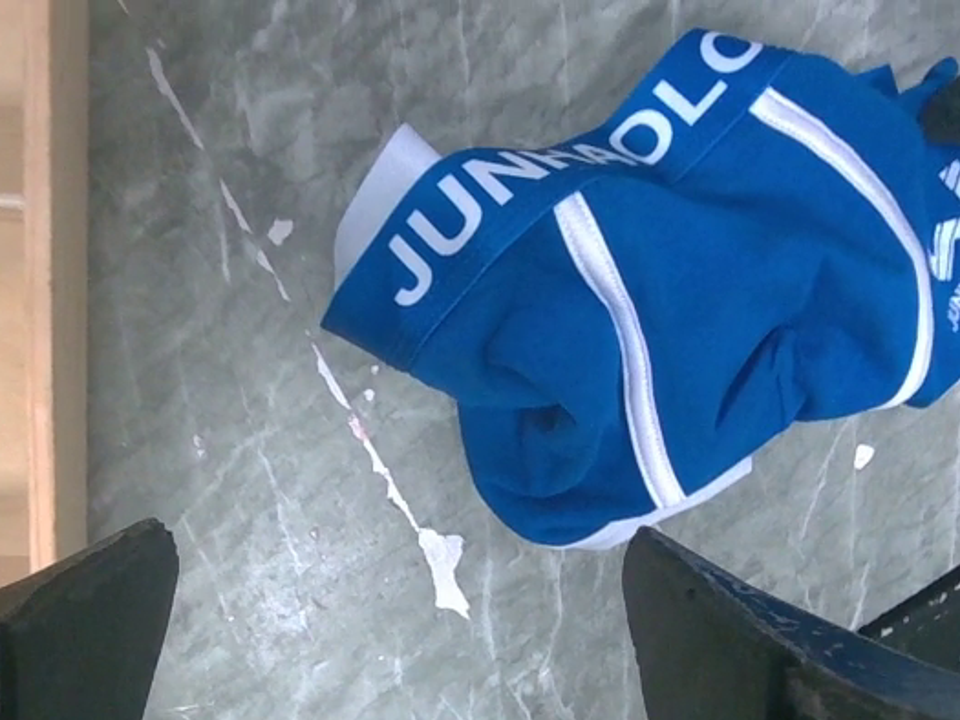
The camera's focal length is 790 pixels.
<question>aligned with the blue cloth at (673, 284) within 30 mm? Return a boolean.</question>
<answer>False</answer>
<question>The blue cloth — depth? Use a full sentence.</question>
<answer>The distance from the camera to the blue cloth is 217 mm.</answer>
